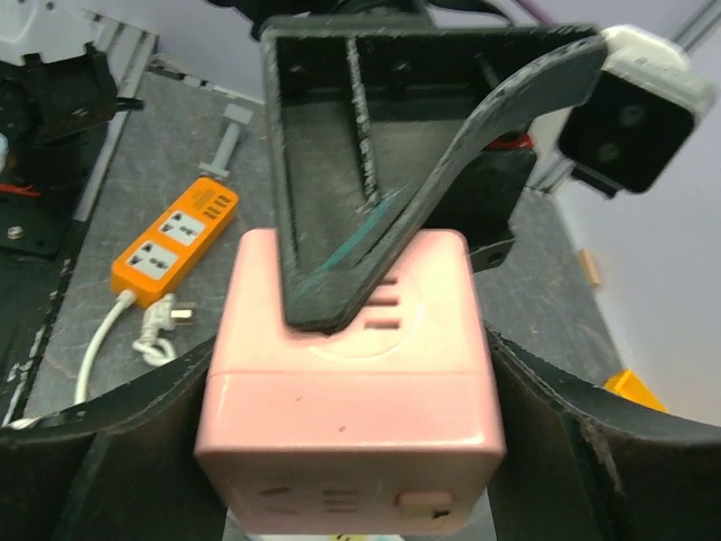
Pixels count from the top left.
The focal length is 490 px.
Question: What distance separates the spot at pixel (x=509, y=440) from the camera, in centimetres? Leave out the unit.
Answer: 10.5

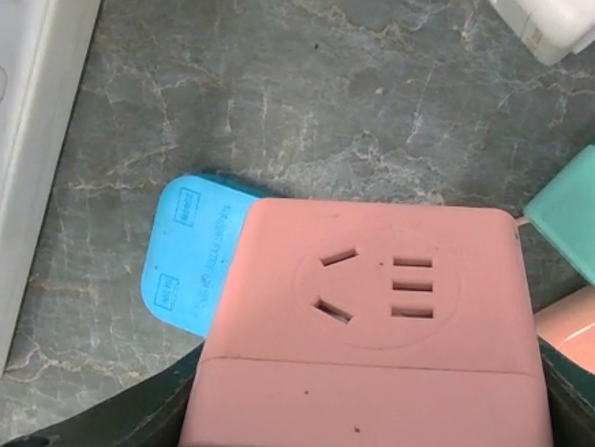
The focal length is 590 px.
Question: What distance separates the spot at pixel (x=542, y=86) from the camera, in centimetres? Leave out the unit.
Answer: 21.6

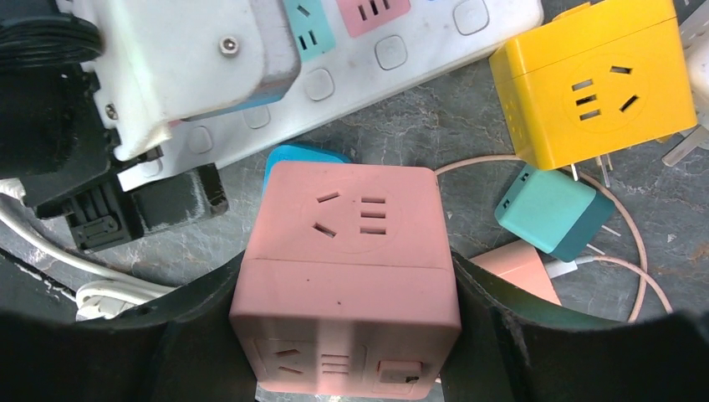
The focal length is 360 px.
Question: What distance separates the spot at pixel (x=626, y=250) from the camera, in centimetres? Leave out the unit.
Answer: 21.1

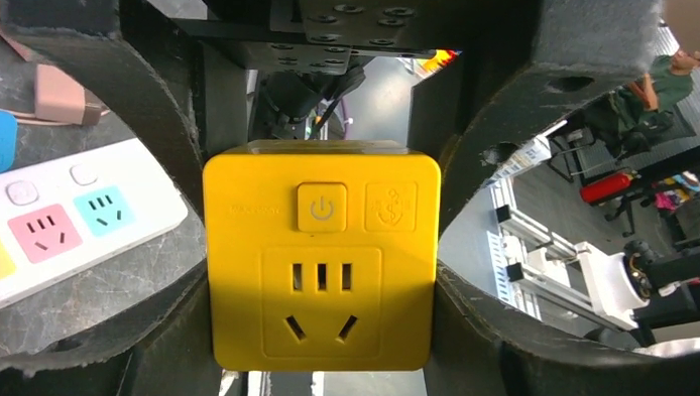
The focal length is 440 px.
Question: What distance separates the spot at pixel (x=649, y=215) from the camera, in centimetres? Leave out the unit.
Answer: 457.8

